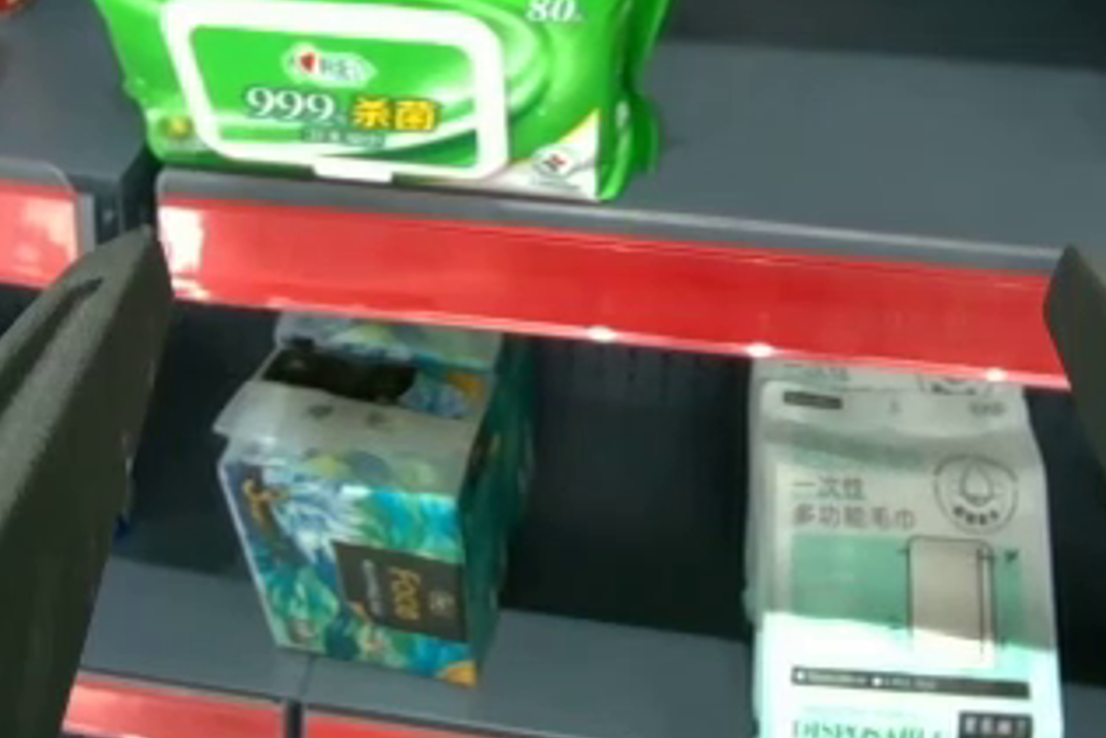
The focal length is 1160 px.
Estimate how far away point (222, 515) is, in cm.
77.2
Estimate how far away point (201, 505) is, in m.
0.779
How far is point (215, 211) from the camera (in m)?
0.419
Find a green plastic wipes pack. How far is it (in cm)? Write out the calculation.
Location: (379, 26)
Endpoints: (107, 20), (652, 36)
Apparent span = √((652 - 107)² + (36 - 20)²) = 545 px
True span ≈ 17.9 cm
Depth = focal length × true span / apparent span = 1160 × 17.9 / 545 = 38.1 cm
